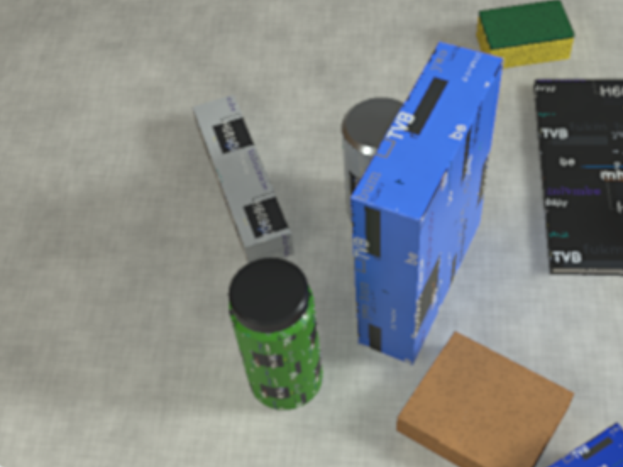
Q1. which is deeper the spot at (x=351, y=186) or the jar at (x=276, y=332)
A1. The spot at (x=351, y=186)

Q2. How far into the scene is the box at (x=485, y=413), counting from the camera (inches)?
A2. 28.0 in

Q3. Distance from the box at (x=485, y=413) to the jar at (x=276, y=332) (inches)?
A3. 7.3 in

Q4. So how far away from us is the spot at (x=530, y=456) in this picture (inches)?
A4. 27.2 in

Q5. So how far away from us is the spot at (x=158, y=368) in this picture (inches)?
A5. 31.0 in

